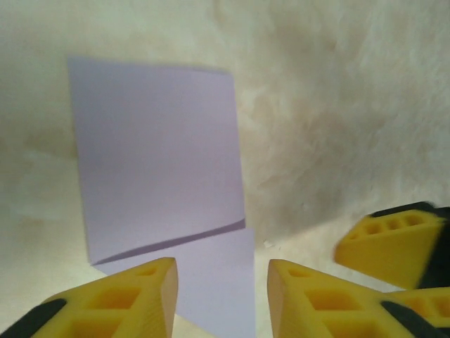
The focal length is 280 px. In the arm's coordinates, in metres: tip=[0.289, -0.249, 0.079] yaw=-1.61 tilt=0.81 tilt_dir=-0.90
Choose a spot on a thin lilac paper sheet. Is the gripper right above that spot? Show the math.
Thin lilac paper sheet: pixel (157, 134)
Where the gripper would land: (142, 238)
Gap right in the image ≈ 0.007 m
Gap up in the image ≈ 0.056 m
Image right, in the arm's axes = (cos(yaw), sin(yaw)) = (cos(-1.61), sin(-1.61)) = (-0.039, -0.999)
Image up, in the arm's axes = (-sin(yaw), cos(yaw)) = (0.999, -0.039)
Move = gap right × image right + gap up × image up = 0.007 × (-0.039, -0.999) + 0.056 × (0.999, -0.039) = (0.056, -0.009) m
Target = tip + move = (0.289, -0.249) + (0.056, -0.009) = (0.345, -0.258) m
Length of the move = √(0.056² + (-0.009)²) = 0.057 m
Lined up (within 0.02 m)? 0.057 ≥ 0.02, so no
